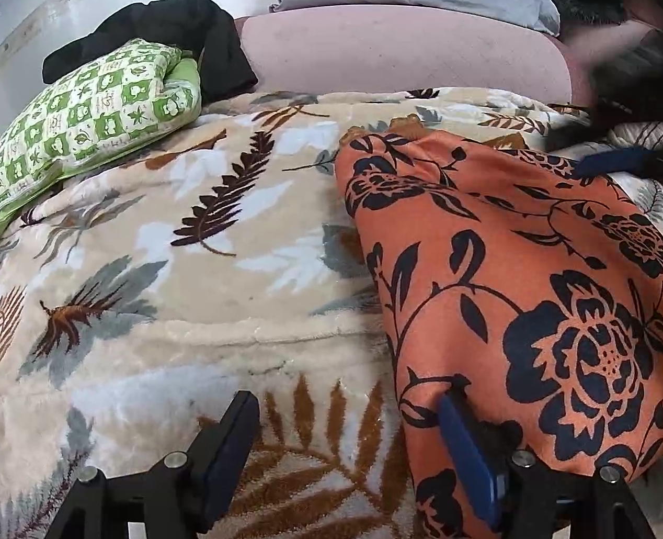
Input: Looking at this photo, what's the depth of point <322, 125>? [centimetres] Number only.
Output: 38.9
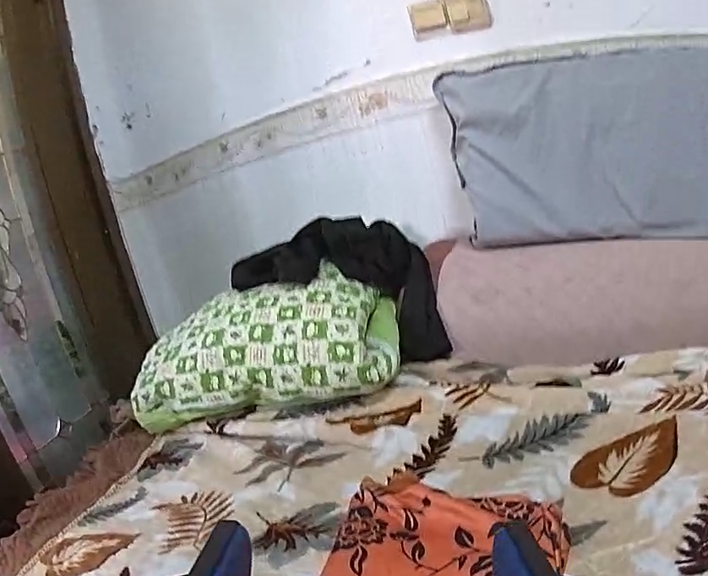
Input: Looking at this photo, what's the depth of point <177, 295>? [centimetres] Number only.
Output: 153.8
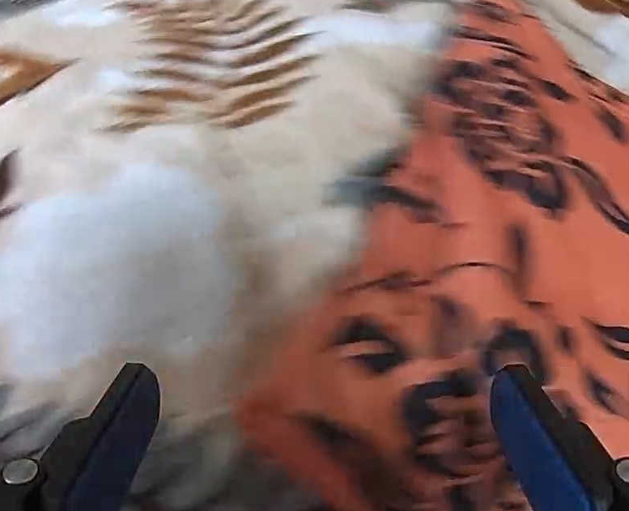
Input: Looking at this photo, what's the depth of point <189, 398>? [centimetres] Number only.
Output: 16.0
